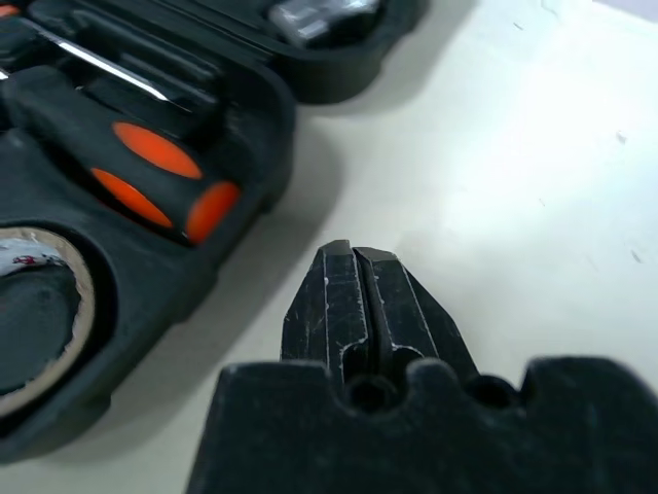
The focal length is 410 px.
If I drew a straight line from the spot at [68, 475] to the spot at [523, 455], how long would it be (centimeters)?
~10.7cm
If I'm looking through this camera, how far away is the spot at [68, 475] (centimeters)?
Roughly 10.1cm.
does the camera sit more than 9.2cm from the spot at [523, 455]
no
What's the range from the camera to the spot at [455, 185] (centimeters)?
The camera is 14.2cm from the spot at [455, 185].
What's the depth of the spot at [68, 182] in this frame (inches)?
4.9in, roughly.
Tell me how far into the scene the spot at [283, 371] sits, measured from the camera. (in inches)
Roughly 2.5in.
